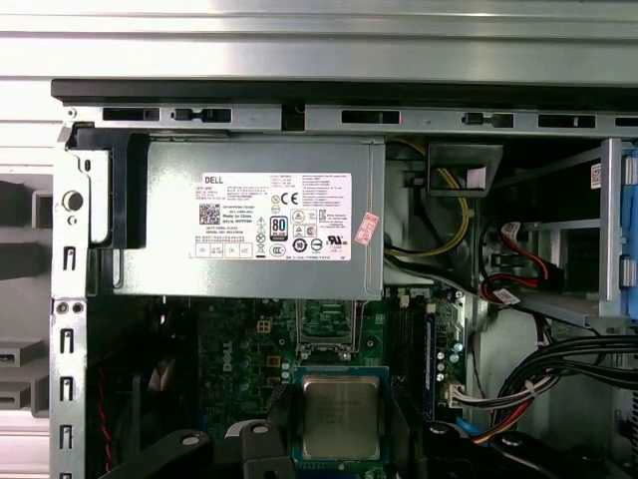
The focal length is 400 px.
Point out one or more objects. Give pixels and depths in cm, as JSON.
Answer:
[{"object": "cpu", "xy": [341, 417], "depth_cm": 15.1}]

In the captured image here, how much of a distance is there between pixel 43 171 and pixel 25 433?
237 millimetres

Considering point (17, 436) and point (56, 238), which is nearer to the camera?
point (56, 238)

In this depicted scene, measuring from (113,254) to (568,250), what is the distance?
13.74 inches

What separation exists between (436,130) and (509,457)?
137 mm

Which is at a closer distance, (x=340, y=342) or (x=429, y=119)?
(x=429, y=119)

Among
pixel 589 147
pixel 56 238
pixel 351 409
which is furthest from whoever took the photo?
pixel 589 147

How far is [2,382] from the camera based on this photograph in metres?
0.340

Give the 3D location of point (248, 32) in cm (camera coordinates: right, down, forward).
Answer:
(-6.3, -18.9, 34.9)

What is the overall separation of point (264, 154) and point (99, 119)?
0.079 metres

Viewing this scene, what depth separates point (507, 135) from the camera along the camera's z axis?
0.603 ft

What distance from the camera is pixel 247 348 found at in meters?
0.336

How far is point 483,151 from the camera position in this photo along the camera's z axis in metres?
0.193

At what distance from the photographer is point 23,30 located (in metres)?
0.352

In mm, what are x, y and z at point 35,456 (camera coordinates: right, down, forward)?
(-256, 191, 352)

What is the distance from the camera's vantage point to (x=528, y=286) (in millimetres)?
269

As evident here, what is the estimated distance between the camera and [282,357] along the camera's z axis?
0.335 meters

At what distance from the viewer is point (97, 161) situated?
0.181m
